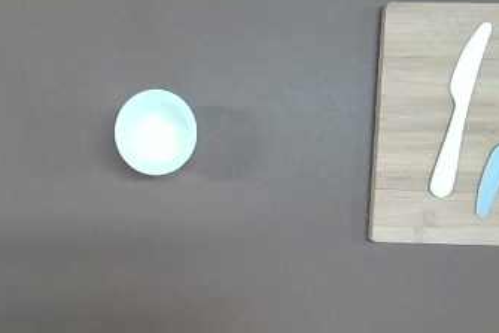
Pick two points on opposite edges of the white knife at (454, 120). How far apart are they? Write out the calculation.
True size ≈ 17.0 cm
Edge pixels: (436, 196), (478, 26)
Size in the image = sqrt((478 - 436)^2 + (196 - 26)^2) = 175 px
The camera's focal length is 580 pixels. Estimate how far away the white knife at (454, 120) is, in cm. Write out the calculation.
Distance = focal length * true size / size in the image = 580 * 17.0 / 175 = 56.3 cm
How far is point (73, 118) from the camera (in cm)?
61.1
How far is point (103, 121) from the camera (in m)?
0.610
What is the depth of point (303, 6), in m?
0.582
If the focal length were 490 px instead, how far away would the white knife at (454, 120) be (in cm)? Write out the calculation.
Distance = focal length * true size / size in the image = 490 * 17.0 / 175 = 47.6 cm
